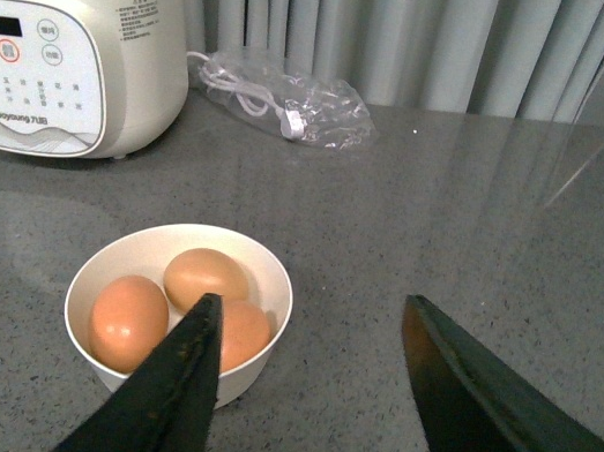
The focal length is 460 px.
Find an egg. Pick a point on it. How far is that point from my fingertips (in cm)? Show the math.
Where the fingertips would meet: at (303, 307), depth ≈ 10.0 cm
Egg: at (199, 272), depth ≈ 26.3 cm
Ahead = object depth - fingertip depth = 26.3 - 10.0 = 16.3 cm
Right of the fingertips ≈ -4.7 cm
Down from the fingertips ≈ 1.7 cm
Distance = √(ahead² + right² + down²) = √(16.3² + (-4.7)² + 1.7²) = 17.0 cm
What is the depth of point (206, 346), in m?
0.09
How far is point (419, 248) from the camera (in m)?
0.37
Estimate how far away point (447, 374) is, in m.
0.08
